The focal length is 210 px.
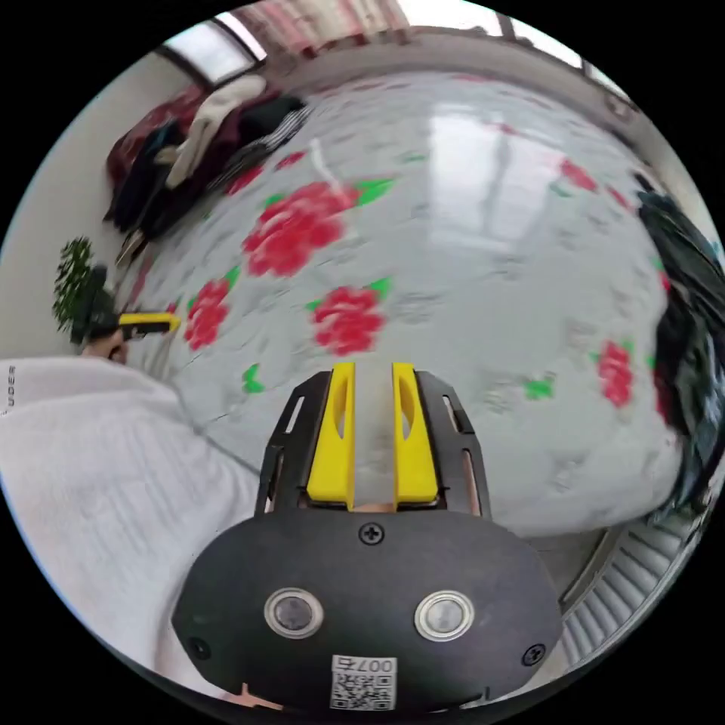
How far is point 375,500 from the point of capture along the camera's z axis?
0.16 m

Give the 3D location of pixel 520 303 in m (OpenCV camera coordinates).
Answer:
(0.139, -0.058, 0.151)

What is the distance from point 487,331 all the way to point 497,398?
2.21 inches

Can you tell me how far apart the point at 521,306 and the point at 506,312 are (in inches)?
0.67

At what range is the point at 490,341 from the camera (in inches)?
6.15

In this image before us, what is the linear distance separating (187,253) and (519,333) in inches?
24.80

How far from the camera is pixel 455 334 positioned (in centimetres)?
16.6

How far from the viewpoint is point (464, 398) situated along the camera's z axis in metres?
0.16

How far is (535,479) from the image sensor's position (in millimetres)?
127

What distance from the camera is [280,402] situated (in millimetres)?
207

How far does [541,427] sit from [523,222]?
0.21 m

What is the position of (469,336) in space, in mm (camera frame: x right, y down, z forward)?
(89, -28, 163)

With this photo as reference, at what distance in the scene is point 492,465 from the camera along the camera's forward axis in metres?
0.14

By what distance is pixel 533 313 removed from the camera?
0.15 meters

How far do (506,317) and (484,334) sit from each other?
0.087 feet

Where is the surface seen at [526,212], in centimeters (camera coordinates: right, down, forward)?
(18.1, -17.5, 15.3)

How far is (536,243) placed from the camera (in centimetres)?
14.8
